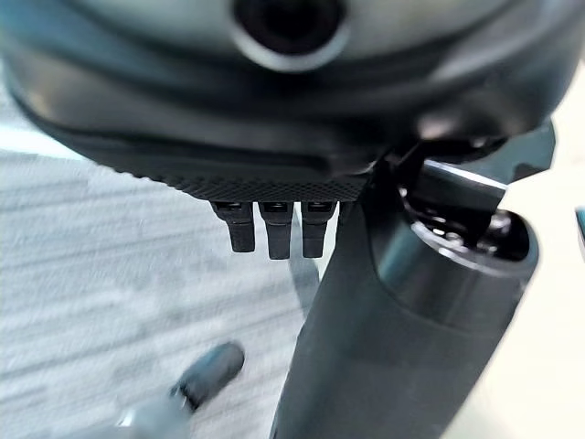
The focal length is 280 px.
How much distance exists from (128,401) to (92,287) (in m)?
0.223

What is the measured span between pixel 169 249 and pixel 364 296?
0.606m

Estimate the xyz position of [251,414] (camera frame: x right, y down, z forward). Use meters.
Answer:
(-0.110, 0.375, 0.566)

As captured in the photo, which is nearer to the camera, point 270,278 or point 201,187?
point 201,187

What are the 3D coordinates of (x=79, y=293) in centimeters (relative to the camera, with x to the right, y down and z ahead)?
(-43.4, 12.0, 53.1)

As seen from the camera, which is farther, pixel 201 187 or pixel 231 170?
pixel 201 187

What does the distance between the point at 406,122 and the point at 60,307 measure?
68.9cm

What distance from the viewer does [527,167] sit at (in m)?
0.062

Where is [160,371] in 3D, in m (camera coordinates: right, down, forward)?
(-0.282, 0.274, 0.539)

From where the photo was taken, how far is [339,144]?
0.179 ft

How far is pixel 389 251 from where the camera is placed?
57mm

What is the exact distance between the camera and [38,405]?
0.482 metres

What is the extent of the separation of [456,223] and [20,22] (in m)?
0.085

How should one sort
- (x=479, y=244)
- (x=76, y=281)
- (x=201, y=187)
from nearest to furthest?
(x=479, y=244)
(x=201, y=187)
(x=76, y=281)

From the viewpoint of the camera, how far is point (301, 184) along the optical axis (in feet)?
0.271

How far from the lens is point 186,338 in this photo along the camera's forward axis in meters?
0.561

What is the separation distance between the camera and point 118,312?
0.540 meters

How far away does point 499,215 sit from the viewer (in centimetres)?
6.2

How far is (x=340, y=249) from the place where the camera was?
7.1 cm

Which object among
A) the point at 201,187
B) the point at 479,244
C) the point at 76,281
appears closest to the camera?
the point at 479,244

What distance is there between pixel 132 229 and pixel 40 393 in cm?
32.8

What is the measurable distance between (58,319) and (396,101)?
2.273 feet

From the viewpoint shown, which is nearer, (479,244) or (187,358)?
(479,244)
